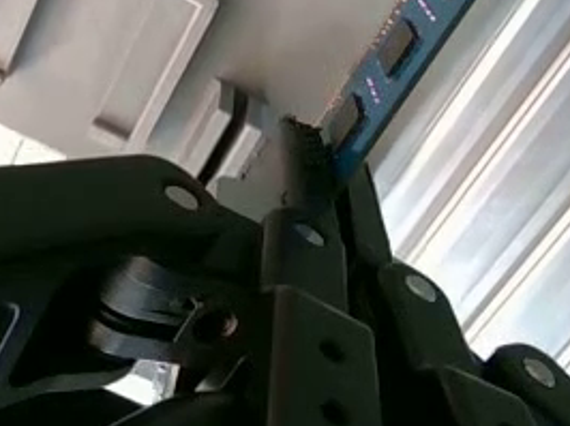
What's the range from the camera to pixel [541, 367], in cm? 12.7 centimeters.
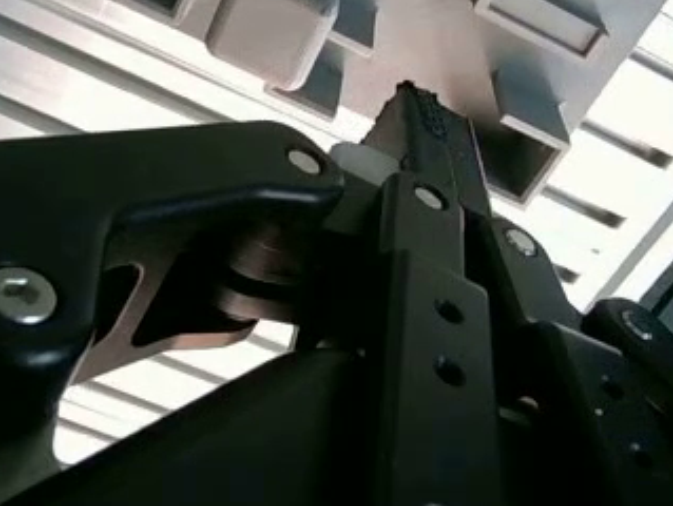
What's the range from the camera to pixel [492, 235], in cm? 12.6 centimeters.
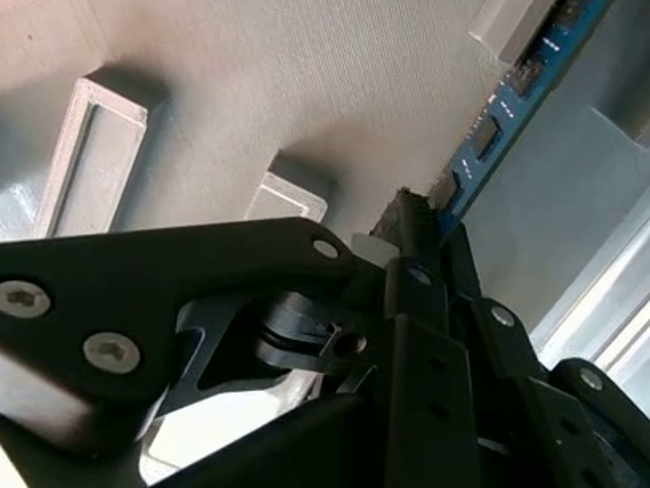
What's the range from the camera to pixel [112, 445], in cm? 7.6 centimeters.
